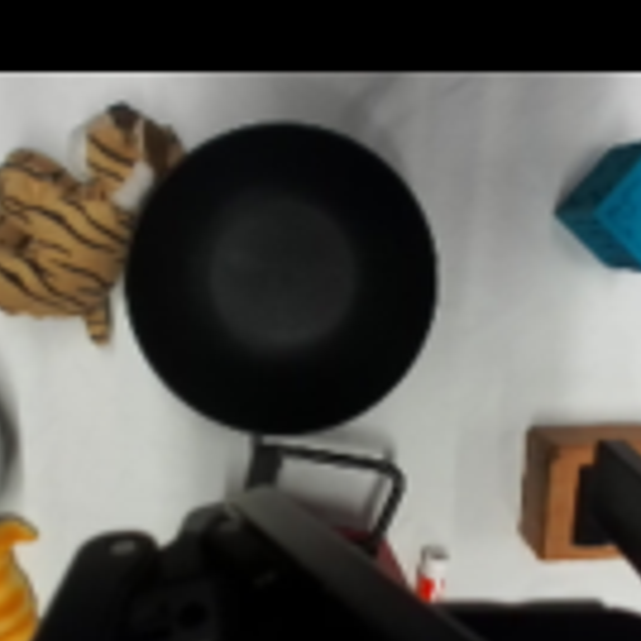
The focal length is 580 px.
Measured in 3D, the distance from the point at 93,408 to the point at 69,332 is 0.054 m.
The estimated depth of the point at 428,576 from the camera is 0.412 m.
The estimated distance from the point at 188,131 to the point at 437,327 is 0.204 m.
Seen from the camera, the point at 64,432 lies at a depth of 0.394 m.
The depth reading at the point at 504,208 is 0.391 m.
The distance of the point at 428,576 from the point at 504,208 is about 0.268 m.
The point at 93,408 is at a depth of 0.393 m.
